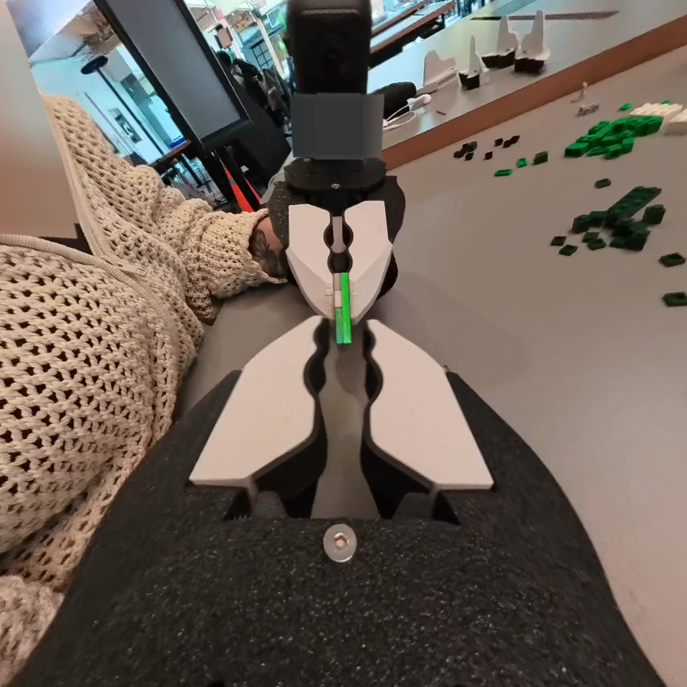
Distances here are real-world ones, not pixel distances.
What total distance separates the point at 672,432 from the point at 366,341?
13.9 centimetres

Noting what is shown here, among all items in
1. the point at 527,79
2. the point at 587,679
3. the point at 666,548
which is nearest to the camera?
the point at 587,679

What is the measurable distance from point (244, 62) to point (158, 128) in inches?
76.00

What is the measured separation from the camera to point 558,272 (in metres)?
0.203

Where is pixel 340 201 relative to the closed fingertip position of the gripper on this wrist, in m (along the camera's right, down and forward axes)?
(-0.003, -0.089, 0.058)

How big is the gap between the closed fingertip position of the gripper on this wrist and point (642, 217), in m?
0.234

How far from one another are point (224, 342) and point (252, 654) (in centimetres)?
31.1

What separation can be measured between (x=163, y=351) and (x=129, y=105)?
242.09 inches

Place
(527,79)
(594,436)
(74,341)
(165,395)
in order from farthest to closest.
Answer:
(527,79)
(165,395)
(74,341)
(594,436)

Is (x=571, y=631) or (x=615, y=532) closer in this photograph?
(x=571, y=631)

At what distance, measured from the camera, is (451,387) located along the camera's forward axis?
88 mm

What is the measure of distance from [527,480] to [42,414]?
0.726 feet

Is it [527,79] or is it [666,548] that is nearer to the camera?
[666,548]

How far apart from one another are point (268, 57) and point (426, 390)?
6286mm

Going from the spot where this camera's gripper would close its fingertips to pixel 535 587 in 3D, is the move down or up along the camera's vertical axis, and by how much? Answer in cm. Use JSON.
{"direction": "down", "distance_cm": 4.7}

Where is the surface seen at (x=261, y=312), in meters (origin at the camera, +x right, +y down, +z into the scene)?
(-0.094, -0.036, 0.332)

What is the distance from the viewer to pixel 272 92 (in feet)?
12.728

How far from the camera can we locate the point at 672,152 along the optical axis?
0.769 ft

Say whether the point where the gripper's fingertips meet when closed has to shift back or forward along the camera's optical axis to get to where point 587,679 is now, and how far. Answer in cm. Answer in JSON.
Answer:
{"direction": "back", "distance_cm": 10.7}

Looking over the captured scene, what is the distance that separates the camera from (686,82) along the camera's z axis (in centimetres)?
28.9

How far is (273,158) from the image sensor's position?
106.4cm

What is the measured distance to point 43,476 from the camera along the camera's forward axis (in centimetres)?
15.6

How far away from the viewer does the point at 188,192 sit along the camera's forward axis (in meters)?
3.371

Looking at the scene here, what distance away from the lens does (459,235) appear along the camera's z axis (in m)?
0.276

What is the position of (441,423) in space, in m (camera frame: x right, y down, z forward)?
(0.026, 0.021, 0.076)

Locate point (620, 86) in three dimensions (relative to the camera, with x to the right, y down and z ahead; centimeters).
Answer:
(32.3, -30.0, 33.6)
